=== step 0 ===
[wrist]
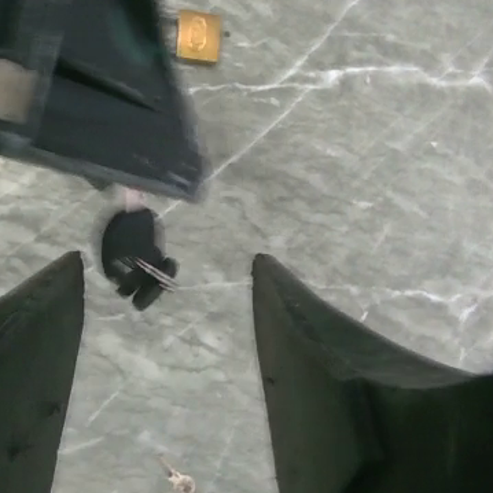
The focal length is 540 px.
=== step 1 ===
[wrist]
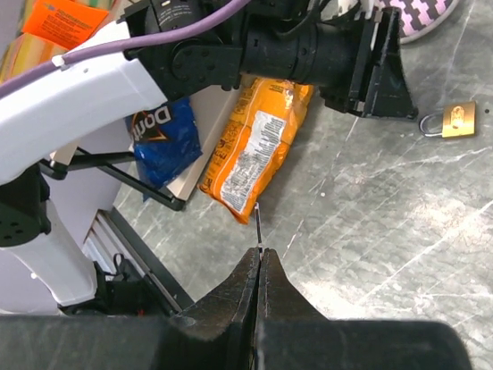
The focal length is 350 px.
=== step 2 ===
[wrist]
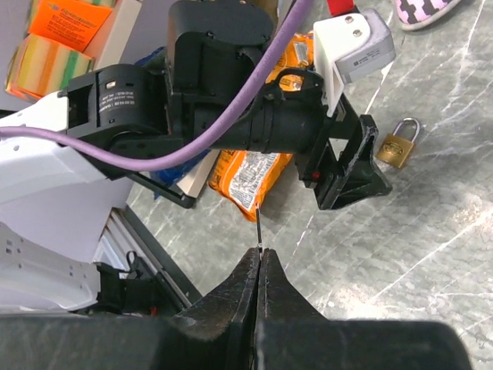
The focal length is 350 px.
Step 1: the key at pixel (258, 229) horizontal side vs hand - left
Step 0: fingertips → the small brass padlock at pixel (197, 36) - 27.9 cm
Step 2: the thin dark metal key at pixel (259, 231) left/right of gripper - left
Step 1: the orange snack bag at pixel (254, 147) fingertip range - 38.7 cm
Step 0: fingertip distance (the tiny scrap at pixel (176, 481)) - 27.5 cm
